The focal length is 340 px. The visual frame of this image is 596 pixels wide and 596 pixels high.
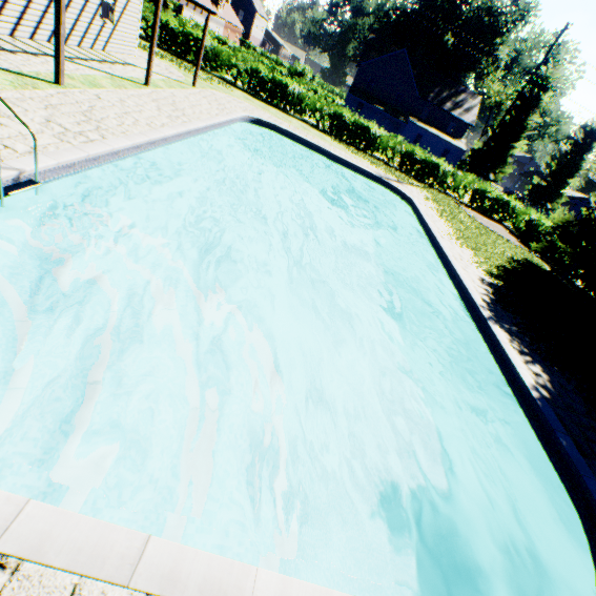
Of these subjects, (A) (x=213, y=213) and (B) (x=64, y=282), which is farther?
(A) (x=213, y=213)

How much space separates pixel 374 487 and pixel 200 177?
13211 millimetres

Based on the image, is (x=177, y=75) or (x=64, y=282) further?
(x=177, y=75)

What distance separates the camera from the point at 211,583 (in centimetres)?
230

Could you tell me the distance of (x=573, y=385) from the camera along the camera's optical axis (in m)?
7.66

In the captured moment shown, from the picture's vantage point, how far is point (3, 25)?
34.9 feet

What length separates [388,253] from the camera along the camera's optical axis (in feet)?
59.4

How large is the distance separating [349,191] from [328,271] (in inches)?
358

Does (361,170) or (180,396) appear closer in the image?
(180,396)

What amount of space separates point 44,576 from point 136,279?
5857 millimetres

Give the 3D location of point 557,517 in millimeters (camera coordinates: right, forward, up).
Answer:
(4103, 5106, -3470)

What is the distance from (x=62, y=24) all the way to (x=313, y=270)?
940 cm

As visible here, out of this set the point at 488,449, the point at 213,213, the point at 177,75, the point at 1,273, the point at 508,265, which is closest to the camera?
the point at 1,273

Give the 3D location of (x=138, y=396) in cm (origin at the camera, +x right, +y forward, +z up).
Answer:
(-218, 461, -136)

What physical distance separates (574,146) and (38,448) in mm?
75869

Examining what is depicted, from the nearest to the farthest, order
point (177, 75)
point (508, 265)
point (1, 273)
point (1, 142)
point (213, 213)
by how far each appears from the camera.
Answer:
point (1, 273) < point (1, 142) < point (213, 213) < point (508, 265) < point (177, 75)

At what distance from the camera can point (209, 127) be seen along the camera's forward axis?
514 inches

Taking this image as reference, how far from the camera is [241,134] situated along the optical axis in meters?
17.8

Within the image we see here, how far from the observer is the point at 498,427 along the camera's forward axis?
690 cm

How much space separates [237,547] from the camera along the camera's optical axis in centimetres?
409

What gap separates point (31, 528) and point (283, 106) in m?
27.6

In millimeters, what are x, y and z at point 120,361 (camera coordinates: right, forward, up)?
(-2586, 4939, -927)

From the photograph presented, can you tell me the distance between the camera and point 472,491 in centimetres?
670
